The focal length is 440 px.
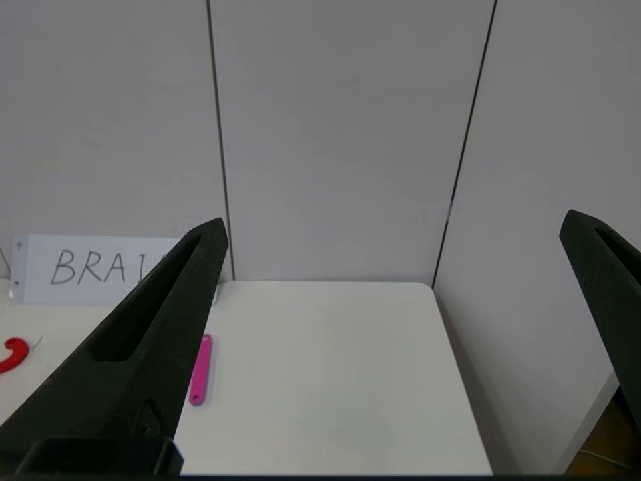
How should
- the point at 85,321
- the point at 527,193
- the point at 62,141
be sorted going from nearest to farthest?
the point at 527,193
the point at 62,141
the point at 85,321

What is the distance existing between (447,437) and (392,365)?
0.146 m

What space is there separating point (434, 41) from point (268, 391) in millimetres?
575

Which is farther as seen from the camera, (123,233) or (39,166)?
(123,233)

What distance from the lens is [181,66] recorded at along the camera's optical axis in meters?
0.654

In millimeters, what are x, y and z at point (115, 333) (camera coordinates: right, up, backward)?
(-41, -19, -90)

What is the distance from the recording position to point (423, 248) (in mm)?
828

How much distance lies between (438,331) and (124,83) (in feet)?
2.116

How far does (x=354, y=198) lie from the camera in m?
0.768

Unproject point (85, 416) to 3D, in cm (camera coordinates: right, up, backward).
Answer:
(-3.7, -2.8, -7.2)

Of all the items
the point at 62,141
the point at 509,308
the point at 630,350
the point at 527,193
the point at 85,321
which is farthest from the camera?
the point at 85,321

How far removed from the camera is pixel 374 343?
2.439ft

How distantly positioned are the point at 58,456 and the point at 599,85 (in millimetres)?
547

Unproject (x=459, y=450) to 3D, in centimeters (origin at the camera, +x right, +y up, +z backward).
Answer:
(19.2, -29.0, -57.8)

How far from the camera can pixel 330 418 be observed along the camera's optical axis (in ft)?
2.042

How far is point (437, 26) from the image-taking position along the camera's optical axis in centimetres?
61.6

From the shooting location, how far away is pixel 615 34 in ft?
1.379

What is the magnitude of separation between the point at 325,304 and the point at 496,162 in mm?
397

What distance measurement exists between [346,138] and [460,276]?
12.70 inches

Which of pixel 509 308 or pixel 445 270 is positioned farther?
pixel 445 270

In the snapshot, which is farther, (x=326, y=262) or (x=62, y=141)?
(x=326, y=262)

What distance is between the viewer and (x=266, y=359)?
71.3cm

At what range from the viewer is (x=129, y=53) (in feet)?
2.116
